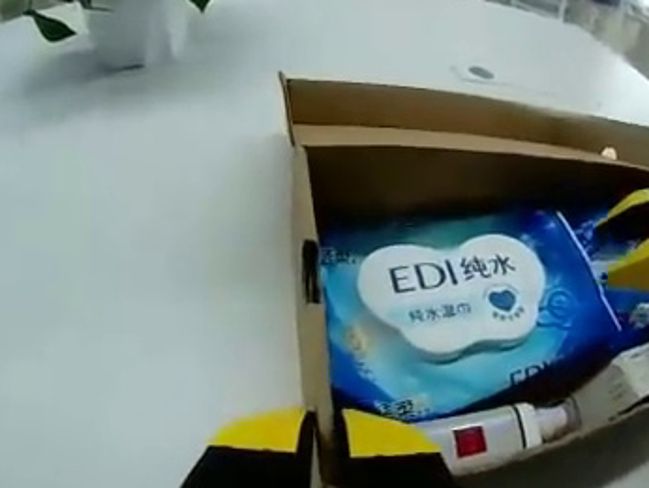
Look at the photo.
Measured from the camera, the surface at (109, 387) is 7.5 inches away.
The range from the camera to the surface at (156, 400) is 7.5 inches.
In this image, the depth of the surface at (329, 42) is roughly 20.7 inches.
